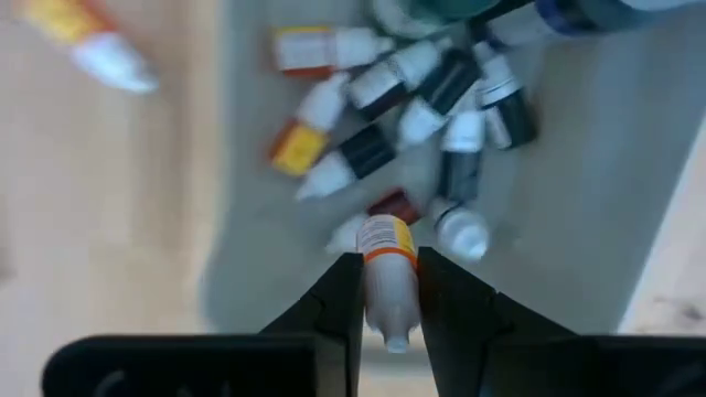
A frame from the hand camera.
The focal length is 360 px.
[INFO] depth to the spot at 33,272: 7.6 inches
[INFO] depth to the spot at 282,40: 5.6 inches
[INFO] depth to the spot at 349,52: 5.7 inches
